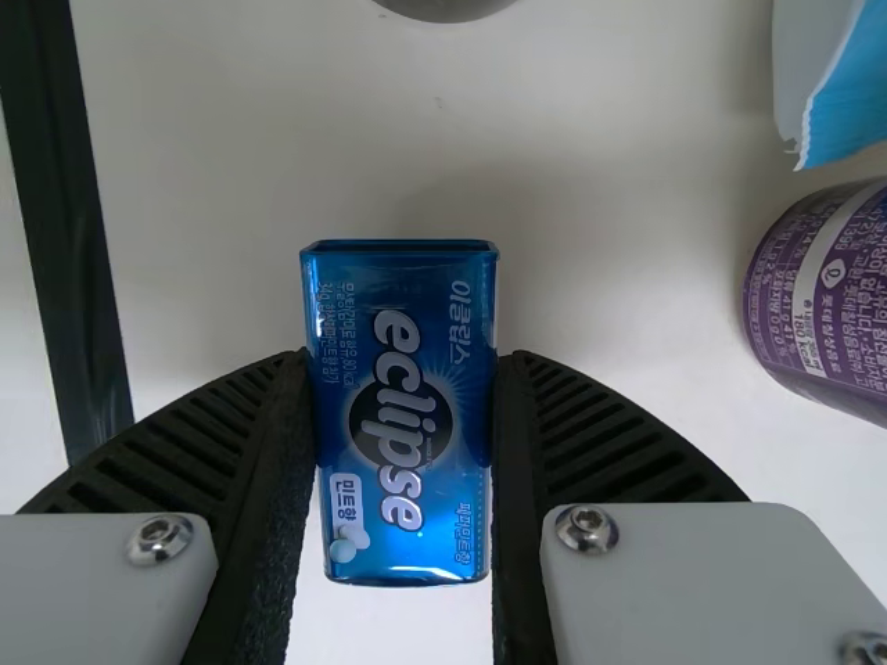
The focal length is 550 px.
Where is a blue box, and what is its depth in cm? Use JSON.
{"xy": [398, 311], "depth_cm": 10.3}
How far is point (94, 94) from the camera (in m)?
0.13
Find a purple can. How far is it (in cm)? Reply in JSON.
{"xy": [814, 290], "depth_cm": 11.9}
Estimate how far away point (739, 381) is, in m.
0.15
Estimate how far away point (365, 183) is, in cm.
13.5
